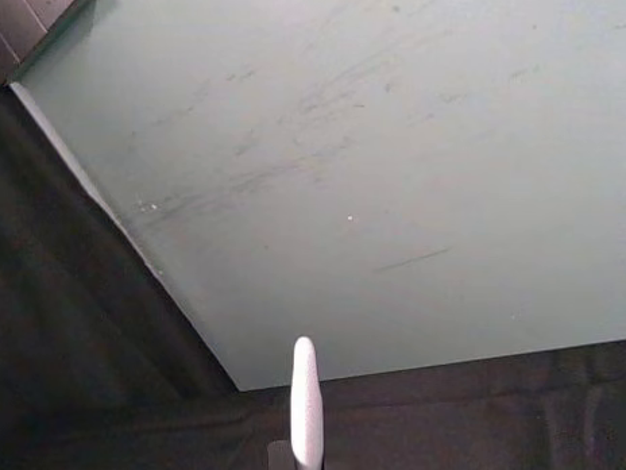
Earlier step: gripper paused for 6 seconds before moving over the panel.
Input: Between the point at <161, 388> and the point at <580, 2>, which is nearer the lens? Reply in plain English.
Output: Looks like the point at <580, 2>.
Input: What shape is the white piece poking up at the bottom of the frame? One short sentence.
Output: It's long and narrow with a rounded tip.
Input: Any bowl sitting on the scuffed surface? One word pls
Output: No
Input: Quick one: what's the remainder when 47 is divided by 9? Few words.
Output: Remainder of 2
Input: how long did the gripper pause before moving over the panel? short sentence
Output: It paused for 6 seconds.
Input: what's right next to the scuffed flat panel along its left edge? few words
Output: Dark black cloth-like material
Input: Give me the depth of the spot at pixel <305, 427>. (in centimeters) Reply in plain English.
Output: Depth: 15 cm.
